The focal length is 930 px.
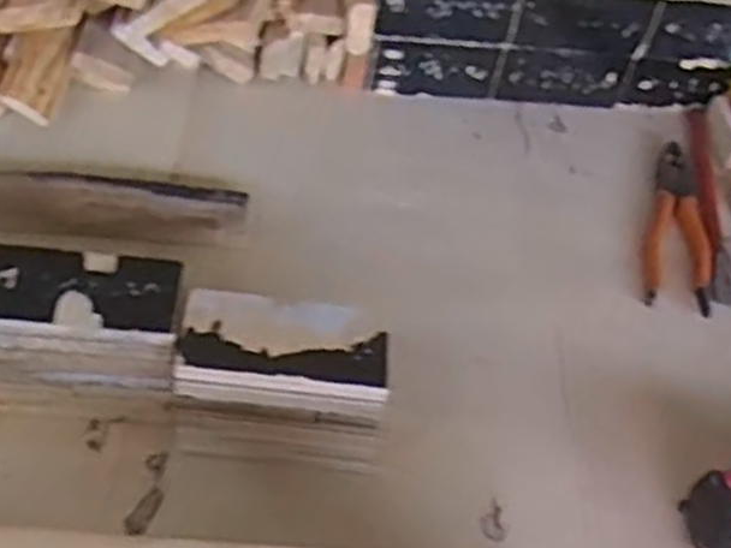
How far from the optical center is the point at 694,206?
767 millimetres

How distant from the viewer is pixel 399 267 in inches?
27.26

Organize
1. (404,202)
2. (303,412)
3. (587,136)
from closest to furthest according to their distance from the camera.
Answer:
(303,412) < (404,202) < (587,136)

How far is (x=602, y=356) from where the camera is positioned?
66.0cm

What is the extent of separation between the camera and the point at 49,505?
53.3 cm

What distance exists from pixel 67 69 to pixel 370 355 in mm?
407

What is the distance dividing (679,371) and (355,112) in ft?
1.155

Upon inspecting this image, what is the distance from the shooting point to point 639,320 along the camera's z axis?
2.247 feet

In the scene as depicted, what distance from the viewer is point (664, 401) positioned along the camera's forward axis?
63.8 cm

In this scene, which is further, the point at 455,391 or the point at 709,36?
the point at 709,36

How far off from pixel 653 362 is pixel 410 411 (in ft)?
0.604

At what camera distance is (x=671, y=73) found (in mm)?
840

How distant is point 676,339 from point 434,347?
18.0 centimetres

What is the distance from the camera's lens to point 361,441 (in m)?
0.545

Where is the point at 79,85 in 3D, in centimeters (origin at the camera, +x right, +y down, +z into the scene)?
(-23.8, -15.7, 76.7)

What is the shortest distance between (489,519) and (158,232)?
30.2 cm

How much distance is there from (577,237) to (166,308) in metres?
0.350

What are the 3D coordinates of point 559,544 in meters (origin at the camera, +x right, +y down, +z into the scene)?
(0.116, 0.162, 0.559)

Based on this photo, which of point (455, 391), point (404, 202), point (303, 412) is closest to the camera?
point (303, 412)

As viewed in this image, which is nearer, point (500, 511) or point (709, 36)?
point (500, 511)

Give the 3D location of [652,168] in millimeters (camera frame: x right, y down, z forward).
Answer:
(244, -89, 799)

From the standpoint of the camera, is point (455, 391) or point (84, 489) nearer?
point (84, 489)

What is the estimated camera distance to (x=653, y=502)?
0.580 meters
